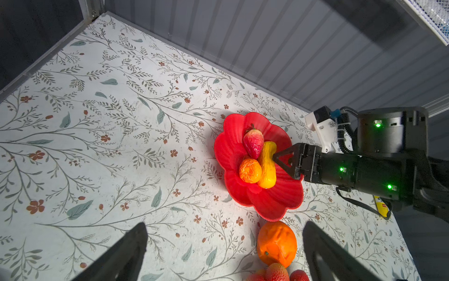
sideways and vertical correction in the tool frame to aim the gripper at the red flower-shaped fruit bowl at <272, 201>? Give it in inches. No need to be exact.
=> It's 4 inches to the right and 8 inches down.
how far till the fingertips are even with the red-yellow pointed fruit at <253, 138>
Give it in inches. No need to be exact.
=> Close to 12 inches.
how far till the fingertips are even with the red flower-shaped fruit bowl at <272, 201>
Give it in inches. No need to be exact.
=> Close to 8 inches.
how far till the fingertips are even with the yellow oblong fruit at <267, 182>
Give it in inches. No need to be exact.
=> Close to 9 inches.
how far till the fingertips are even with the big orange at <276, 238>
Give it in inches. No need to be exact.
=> Close to 5 inches.
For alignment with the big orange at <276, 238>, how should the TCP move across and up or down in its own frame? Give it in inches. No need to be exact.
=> The sideways and vertical offset from the gripper's axis to the big orange at <276, 238> is 4 inches to the right and 7 inches down.
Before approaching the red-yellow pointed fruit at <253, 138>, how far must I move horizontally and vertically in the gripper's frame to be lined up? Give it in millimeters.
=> The in-plane displacement from the gripper axis to the red-yellow pointed fruit at <253, 138> amounts to 77 millimeters to the right and 88 millimeters down.
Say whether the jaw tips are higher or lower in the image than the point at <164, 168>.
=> In the image, the jaw tips appear lower than the point at <164, 168>.
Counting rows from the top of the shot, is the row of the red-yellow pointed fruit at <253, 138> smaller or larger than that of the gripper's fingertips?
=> The row number is smaller for the red-yellow pointed fruit at <253, 138>.
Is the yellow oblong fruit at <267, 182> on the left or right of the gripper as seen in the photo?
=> The answer is right.
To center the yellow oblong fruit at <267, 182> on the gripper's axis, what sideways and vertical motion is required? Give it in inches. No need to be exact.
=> Aligning the claw with the yellow oblong fruit at <267, 182> in the gripper frame takes 4 inches to the right and 6 inches down.
